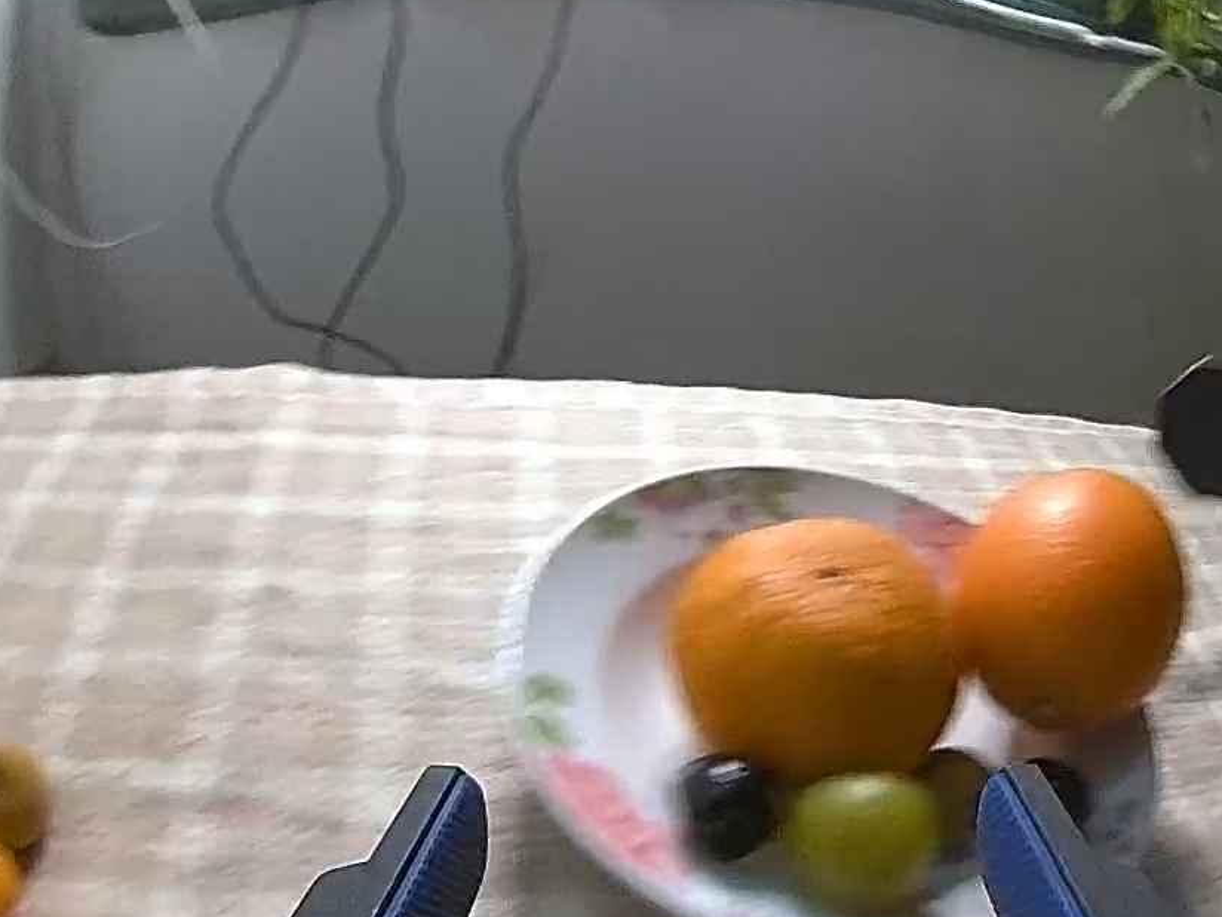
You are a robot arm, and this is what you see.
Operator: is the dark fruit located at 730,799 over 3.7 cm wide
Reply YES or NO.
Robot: NO
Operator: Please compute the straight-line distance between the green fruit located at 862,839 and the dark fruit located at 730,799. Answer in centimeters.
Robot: About 3.1 cm, straight-line.
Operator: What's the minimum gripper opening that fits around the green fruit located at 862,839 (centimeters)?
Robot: Best guess: 3.2 cm.
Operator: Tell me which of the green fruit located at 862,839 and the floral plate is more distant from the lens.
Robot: That's the floral plate.
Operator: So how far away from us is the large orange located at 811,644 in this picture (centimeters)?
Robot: Depth: 20.0 cm.
